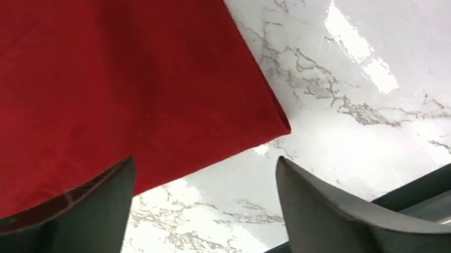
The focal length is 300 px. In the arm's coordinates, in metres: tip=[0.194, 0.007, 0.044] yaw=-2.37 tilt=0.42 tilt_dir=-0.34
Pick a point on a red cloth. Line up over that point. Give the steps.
Red cloth: pixel (109, 56)
Going straight down, the gripper lands at: (216, 131)
Offset right in the picture ≈ -0.062 m
Offset up in the picture ≈ 0.044 m
Picture right, in the arm's axes = (cos(yaw), sin(yaw)) = (cos(-2.37), sin(-2.37)) = (-0.717, -0.697)
Picture up, in the arm's axes = (-sin(yaw), cos(yaw)) = (0.697, -0.717)
Move = offset right × picture right + offset up × picture up = -0.062 × (-0.717, -0.697) + 0.044 × (0.697, -0.717) = (0.075, 0.012) m
Target = tip + move = (0.194, 0.007) + (0.075, 0.012) = (0.269, 0.019) m
Length of the move = √(0.075² + 0.012²) = 0.076 m
Lined up before the move (within 0.02 m)? 0.076 ≥ 0.02, so no
